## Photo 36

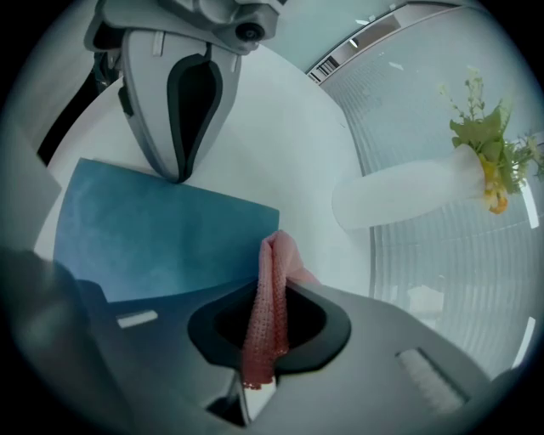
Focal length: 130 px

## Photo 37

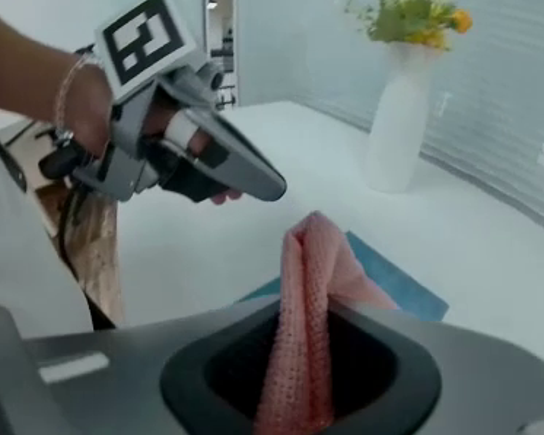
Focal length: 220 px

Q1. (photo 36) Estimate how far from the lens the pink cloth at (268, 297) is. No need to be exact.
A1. 8 centimeters.

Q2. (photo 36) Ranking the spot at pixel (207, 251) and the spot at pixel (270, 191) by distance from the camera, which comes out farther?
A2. The spot at pixel (270, 191) lies farther out.

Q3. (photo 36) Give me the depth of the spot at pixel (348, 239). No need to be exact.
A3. I'd say 25 centimeters.

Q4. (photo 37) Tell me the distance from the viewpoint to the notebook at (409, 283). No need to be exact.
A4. Its depth is about 22 centimeters.

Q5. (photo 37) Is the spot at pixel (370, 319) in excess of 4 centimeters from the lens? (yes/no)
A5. Yes

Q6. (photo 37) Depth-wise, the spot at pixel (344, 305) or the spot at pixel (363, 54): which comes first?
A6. The spot at pixel (344, 305) is closest.

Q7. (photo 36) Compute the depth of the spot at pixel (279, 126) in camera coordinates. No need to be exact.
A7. I'd estimate 20 centimeters.

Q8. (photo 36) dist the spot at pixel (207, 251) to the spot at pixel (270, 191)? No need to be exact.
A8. They're about 10 centimeters apart.

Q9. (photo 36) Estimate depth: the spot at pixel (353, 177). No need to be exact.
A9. About 34 centimeters from the camera.

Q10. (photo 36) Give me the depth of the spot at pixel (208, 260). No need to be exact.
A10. About 10 centimeters.

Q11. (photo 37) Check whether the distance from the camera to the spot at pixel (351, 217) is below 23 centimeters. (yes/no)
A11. No

